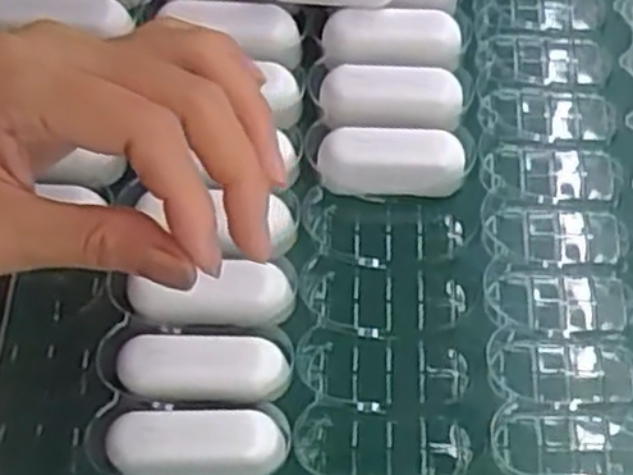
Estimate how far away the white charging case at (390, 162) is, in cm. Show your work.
Edges: (316, 161), (466, 164)
Actual size ≈ 6.7 cm
Size in pixels = √((466 - 316)² + (164 - 161)²) = 150 px
Focal length ≈ 870 px
Depth = focal length · actual size / size in pixels = 870 · 6.7 / 150 = 38.9 cm
